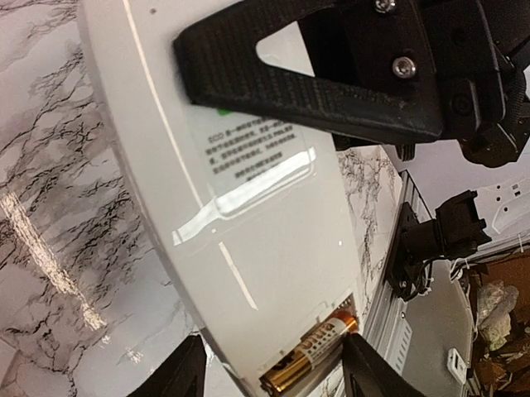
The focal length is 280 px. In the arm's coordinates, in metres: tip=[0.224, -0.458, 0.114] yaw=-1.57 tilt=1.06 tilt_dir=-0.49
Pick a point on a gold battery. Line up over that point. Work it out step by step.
Gold battery: at (310, 356)
Spot straight below the gripper: (273, 349)
Offset right in the picture ≈ 0.001 m
Offset up in the picture ≈ -0.002 m
Picture right, in the arm's axes = (cos(yaw), sin(yaw)) = (cos(-1.57), sin(-1.57)) = (0.001, -1.000)
Picture up, in the arm's axes = (-sin(yaw), cos(yaw)) = (1.000, 0.001)
Move = offset right * picture right + offset up * picture up = 0.001 * (0.001, -1.000) + (-0.002) * (1.000, 0.001) = (-0.002, -0.001) m
Goal = tip + move = (0.224, -0.458) + (-0.002, -0.001) = (0.222, -0.459) m
Distance to move = sqrt((-0.002)^2 + (-0.001)^2) = 0.002 m
Lined up already (within 0.02 m)? 0.002 < 0.02, so yes
